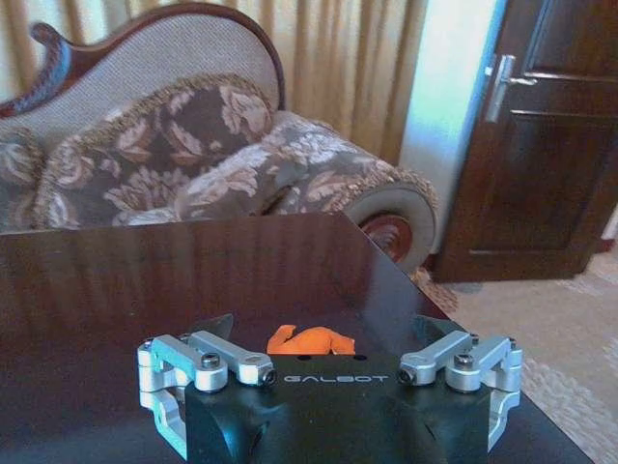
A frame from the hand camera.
Depth reading at pixel (225, 61), in meters? Use a full sentence.
In this image, the depth of pixel (225, 61) is roughly 1.35 metres.
How far away from the viewer does pixel (549, 281) sit, in meters? Use a full sentence.
Pixel (549, 281) is at a depth of 1.91 metres.
In this picture, how far from the camera is pixel (579, 242), in meters? Use a full sentence.
The depth of pixel (579, 242) is 1.83 metres.
I want the one farther from the camera, pixel (252, 30) or pixel (106, 190). Use a full sentence.
Out of pixel (252, 30) and pixel (106, 190), the one further from the camera is pixel (252, 30).
Please report the distance between the lens and pixel (555, 18). Answer in meters. Use a full sentence.
The range from the camera to pixel (555, 18) is 1.34 metres.
So how far away from us is pixel (477, 145) in this picture, in meters? Use a full sentence.
The z-distance from the camera to pixel (477, 145) is 1.53 metres.
how far is pixel (579, 242) from pixel (549, 281) in real life
Answer in meters. Use a full sentence.
The estimated distance from pixel (579, 242) to pixel (549, 281) is 0.24 metres.
Now find how far pixel (252, 30) is from pixel (106, 190). Answer in meters. Use a full sentence.
In the real scene, pixel (106, 190) and pixel (252, 30) are separated by 0.79 metres, point to point.
